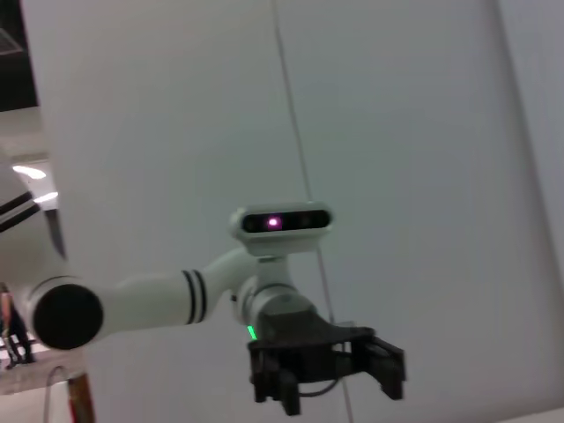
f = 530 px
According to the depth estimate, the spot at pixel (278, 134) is 0.840 meters from the camera.
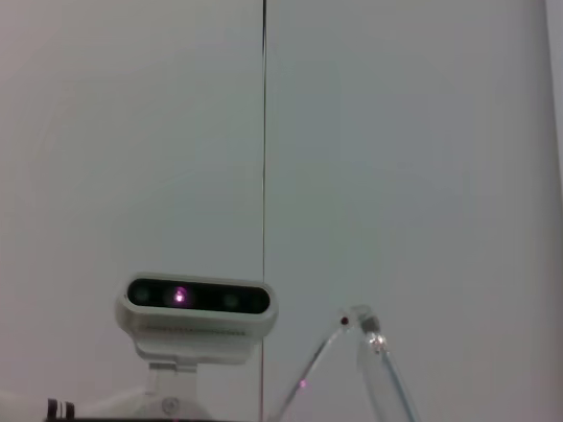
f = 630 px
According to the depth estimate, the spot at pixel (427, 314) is 0.658 meters from the camera.
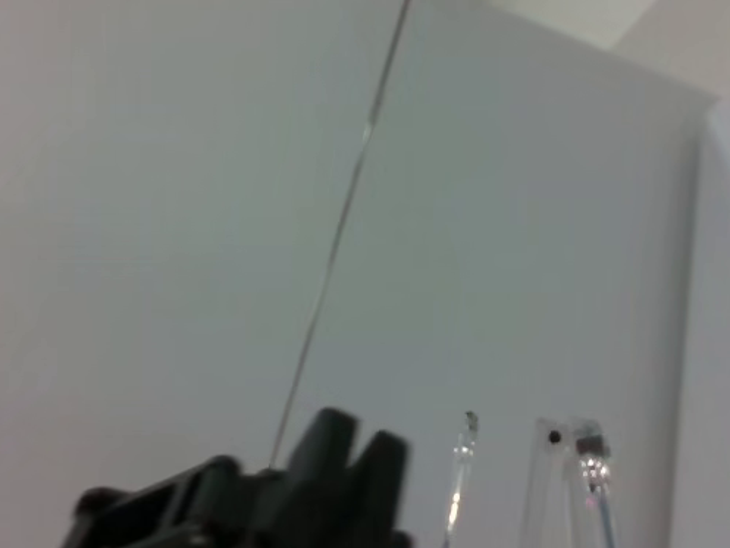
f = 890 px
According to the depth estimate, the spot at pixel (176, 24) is 0.820 meters from the camera.
